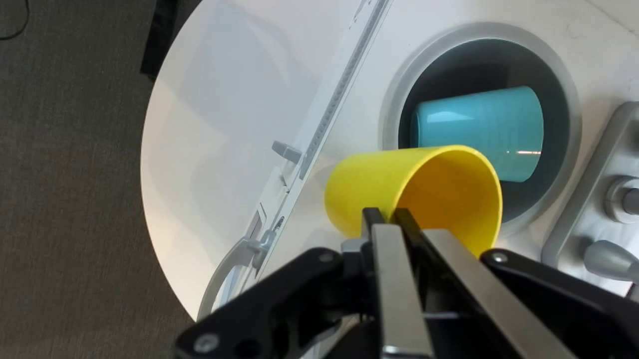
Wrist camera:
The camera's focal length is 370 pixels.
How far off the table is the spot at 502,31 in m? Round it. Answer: 0.41
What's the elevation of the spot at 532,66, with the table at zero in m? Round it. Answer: 0.40
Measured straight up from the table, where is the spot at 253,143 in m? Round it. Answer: 0.00
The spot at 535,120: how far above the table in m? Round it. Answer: 0.42
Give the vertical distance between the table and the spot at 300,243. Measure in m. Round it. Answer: 0.42
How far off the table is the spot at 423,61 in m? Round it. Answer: 0.42
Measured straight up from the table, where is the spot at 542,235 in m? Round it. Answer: 0.41
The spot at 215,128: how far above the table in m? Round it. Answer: 0.00
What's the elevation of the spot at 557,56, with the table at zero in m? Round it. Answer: 0.41
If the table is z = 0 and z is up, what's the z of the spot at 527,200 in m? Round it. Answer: 0.41
